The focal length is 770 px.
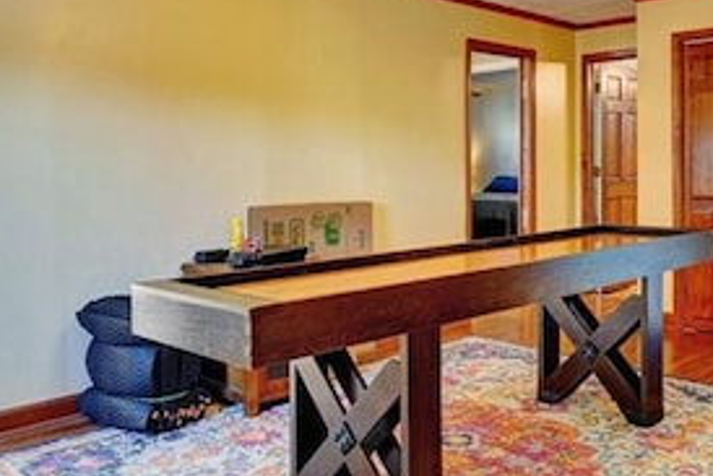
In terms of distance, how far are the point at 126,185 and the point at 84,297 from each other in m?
0.56

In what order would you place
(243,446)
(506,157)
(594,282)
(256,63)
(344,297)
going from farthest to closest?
(506,157)
(256,63)
(243,446)
(594,282)
(344,297)

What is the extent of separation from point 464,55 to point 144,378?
3.35m

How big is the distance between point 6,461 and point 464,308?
2.03m

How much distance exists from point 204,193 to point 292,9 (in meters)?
1.22

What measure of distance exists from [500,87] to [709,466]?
6.90 meters

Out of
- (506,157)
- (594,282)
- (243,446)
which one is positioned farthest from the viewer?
(506,157)

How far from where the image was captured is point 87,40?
3.63 metres

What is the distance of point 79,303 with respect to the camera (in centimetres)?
375

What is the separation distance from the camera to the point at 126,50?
3.77 meters

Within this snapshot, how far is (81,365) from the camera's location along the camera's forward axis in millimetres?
3775

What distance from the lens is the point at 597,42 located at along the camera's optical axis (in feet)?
21.2

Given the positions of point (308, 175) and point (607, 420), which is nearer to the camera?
point (607, 420)

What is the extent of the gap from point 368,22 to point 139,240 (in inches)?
81.1

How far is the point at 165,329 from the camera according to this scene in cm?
209

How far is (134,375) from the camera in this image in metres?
3.51

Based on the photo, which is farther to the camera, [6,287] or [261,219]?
[261,219]

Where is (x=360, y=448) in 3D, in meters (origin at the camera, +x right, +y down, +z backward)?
(0.02, 0.66, -2.59)

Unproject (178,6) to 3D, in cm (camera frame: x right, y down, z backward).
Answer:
(-91, -120, -393)

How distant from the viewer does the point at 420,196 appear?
17.8ft

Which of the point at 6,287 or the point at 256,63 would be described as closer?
the point at 6,287

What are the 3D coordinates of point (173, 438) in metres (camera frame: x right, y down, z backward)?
(-0.77, 0.83, -3.48)

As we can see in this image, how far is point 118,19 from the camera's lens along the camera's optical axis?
3723mm
